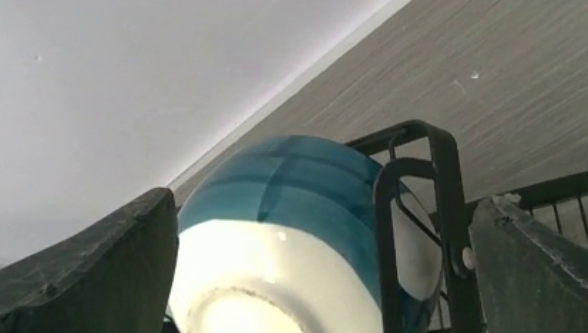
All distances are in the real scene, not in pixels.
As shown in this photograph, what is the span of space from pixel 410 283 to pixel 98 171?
0.616 metres

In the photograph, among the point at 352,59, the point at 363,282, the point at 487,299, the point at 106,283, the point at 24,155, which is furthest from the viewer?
the point at 24,155

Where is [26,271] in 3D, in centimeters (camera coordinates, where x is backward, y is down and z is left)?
(-9.8, 1.6, 4.1)

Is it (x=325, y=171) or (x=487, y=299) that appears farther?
(x=325, y=171)

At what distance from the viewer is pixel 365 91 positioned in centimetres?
58.7

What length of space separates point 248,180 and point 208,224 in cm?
2.1

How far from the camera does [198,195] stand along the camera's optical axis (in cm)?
23.8

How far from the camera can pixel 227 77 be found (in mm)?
660

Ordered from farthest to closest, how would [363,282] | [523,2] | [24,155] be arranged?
[24,155]
[523,2]
[363,282]

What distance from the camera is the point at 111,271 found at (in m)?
0.108

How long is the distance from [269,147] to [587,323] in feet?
0.555

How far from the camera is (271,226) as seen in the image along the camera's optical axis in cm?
21.6

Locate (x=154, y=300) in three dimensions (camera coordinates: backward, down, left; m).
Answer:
(-0.134, 0.028, 0.029)

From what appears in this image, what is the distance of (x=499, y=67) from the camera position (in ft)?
1.587

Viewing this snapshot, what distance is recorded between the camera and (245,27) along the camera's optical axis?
59.6 centimetres

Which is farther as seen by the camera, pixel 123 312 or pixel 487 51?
pixel 487 51

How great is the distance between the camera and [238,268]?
218 millimetres

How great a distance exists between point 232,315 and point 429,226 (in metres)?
0.080

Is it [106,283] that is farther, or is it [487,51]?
[487,51]

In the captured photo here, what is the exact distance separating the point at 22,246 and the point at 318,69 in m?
0.504

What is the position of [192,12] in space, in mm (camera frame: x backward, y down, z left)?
(-563, -141, 91)

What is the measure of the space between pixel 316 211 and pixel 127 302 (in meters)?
0.107

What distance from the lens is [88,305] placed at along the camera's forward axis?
0.099m
